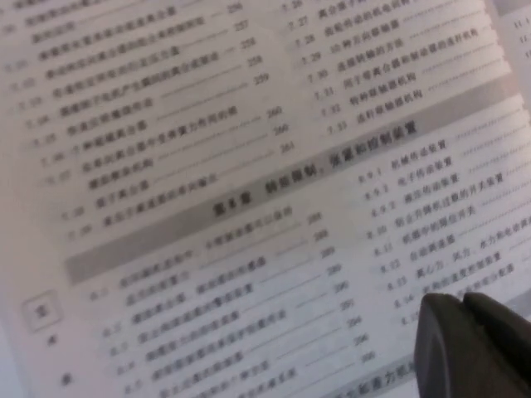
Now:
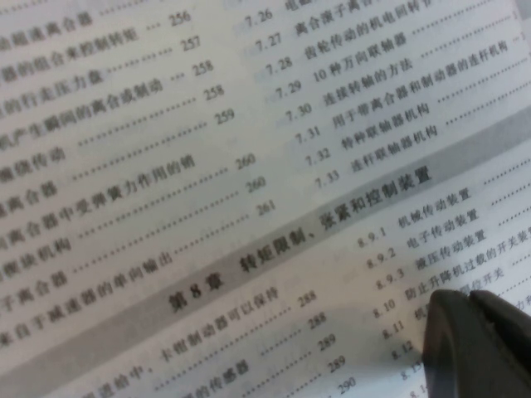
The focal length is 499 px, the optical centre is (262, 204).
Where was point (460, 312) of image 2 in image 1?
on the gripper
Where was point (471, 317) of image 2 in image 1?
on the gripper
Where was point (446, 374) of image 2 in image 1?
on the gripper
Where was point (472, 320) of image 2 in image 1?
on the gripper
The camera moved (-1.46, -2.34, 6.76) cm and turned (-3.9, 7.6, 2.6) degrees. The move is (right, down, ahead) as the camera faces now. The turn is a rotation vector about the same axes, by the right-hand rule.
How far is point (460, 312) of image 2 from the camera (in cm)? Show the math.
In image 1: it moves with the camera, so can't triangulate
Depth by eye ≈ 9.9 cm
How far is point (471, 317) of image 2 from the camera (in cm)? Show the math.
In image 1: it moves with the camera, so can't triangulate
Depth by eye ≈ 9.6 cm
